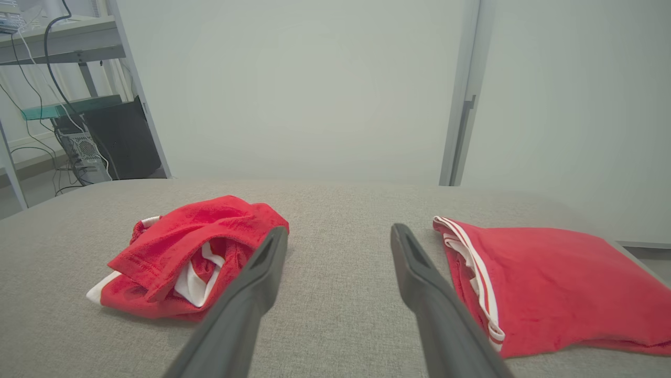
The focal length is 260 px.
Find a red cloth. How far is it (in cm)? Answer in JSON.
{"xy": [190, 251], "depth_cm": 20.8}
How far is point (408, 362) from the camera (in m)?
0.20
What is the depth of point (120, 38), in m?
0.77
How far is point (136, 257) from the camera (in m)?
0.22
